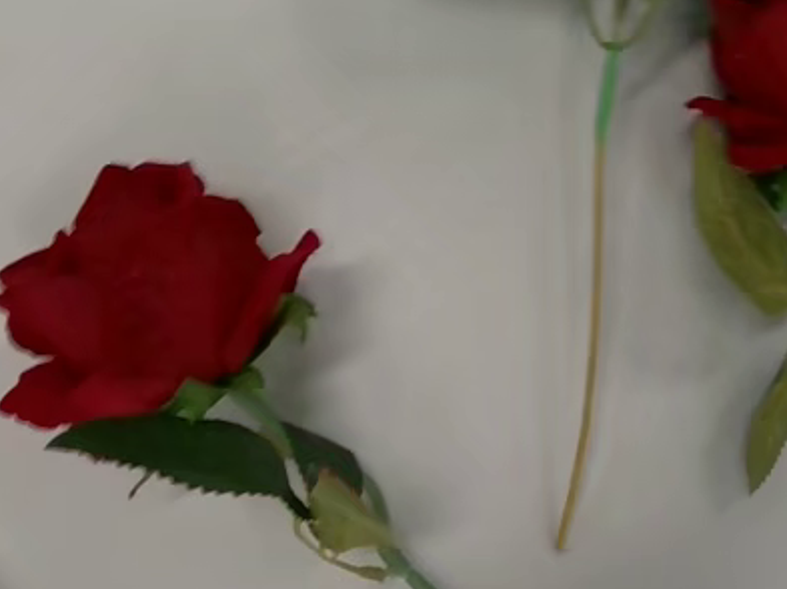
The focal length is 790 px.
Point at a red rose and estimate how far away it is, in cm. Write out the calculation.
Position in the image: (151, 281)
Endpoints: (61, 423), (203, 186)
Apparent span = sqrt((203 - 61)^2 + (423 - 186)^2) = 276 px
Physical span ≈ 7.1 cm
Depth = focal length * physical span / apparent span = 790 * 7.1 / 276 = 20.3 cm
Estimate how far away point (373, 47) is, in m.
0.271
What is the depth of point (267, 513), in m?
0.258
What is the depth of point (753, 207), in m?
0.268
